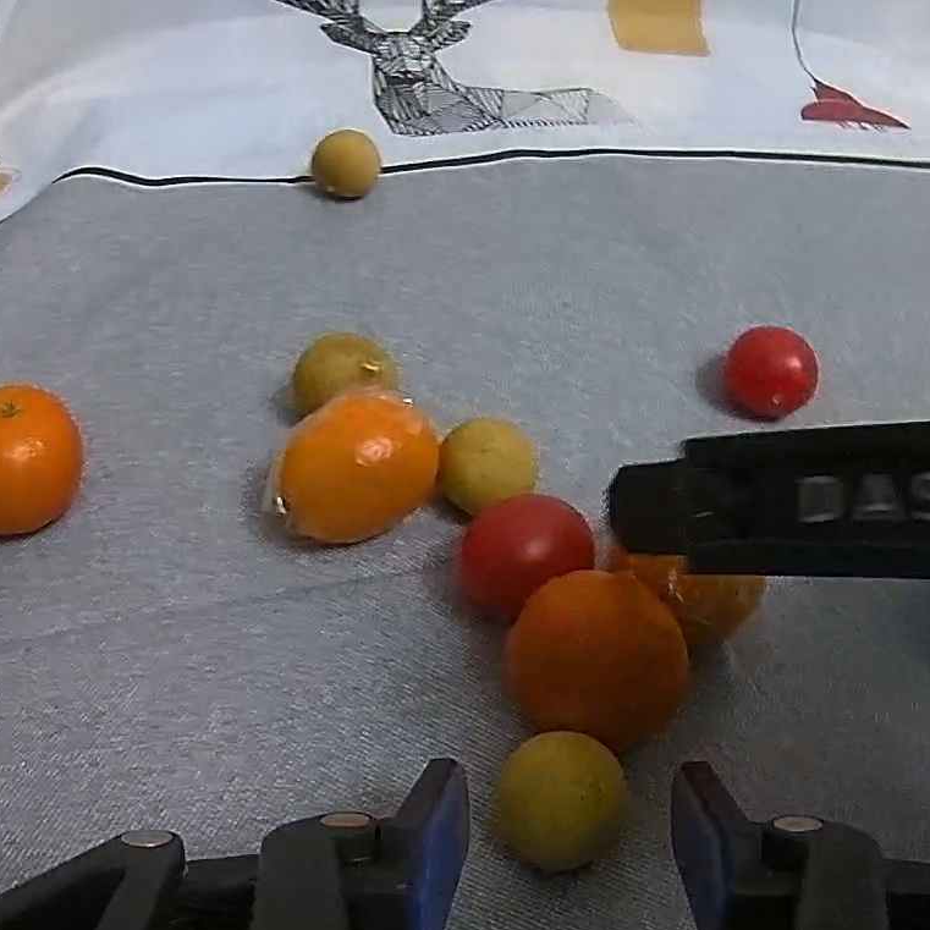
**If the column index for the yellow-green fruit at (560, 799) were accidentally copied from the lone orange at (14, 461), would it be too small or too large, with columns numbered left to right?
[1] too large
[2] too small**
2

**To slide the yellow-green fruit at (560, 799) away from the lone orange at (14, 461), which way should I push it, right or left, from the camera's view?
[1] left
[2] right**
2

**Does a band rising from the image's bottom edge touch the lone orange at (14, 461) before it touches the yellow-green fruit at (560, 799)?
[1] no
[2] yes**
1

